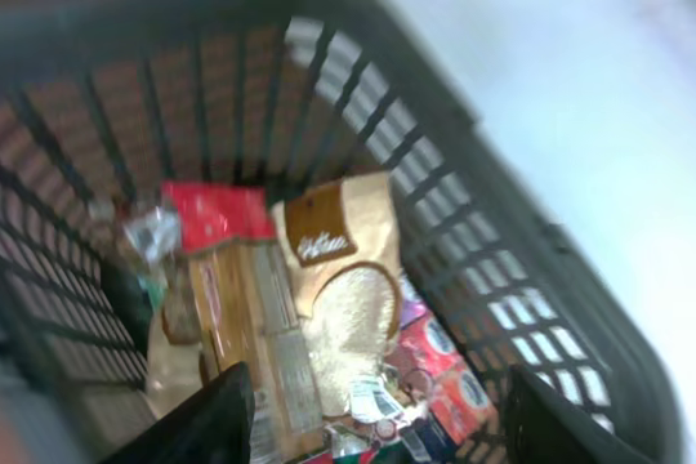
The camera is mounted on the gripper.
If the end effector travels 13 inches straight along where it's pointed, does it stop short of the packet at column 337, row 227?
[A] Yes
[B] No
B
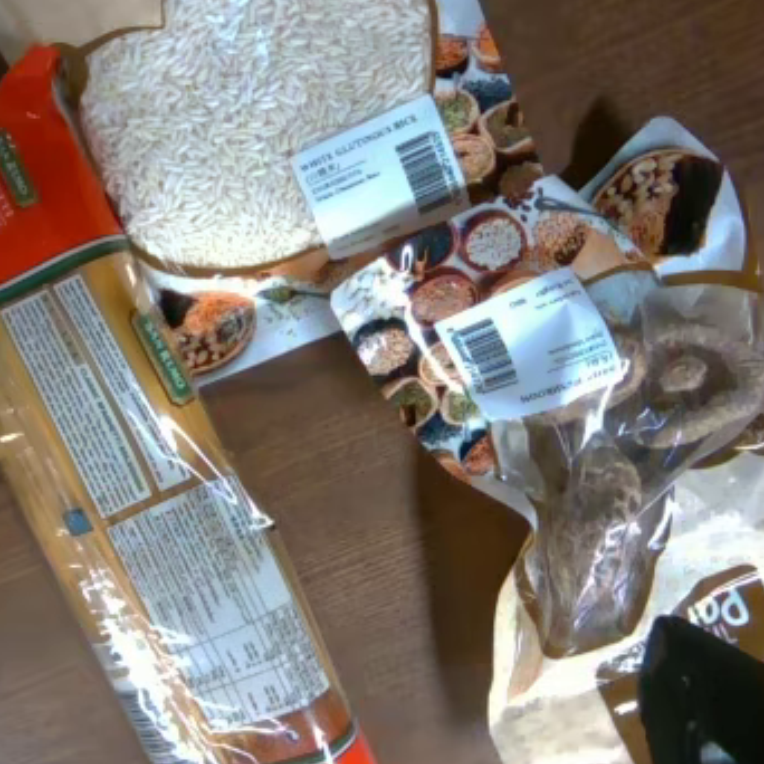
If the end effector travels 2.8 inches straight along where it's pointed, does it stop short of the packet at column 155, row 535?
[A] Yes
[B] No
A
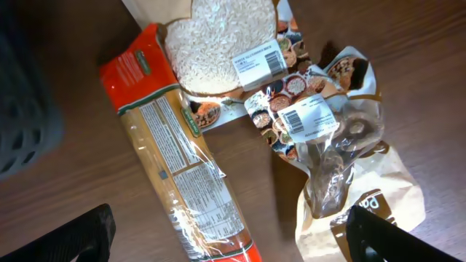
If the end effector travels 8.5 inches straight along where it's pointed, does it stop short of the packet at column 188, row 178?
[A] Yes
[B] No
B
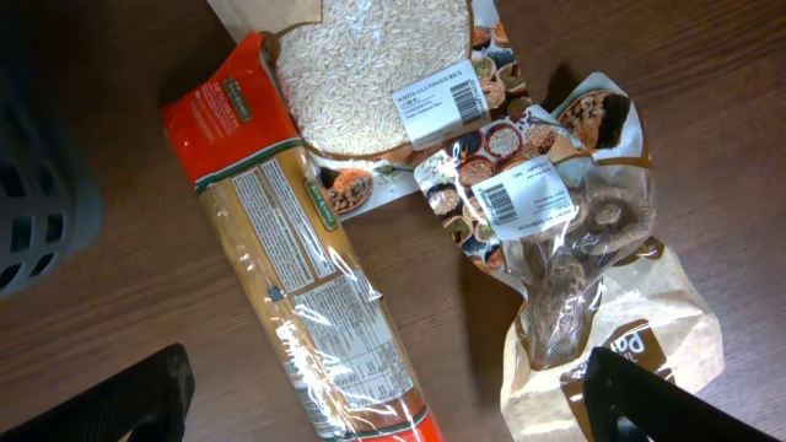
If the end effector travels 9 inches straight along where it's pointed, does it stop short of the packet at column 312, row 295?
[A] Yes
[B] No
B
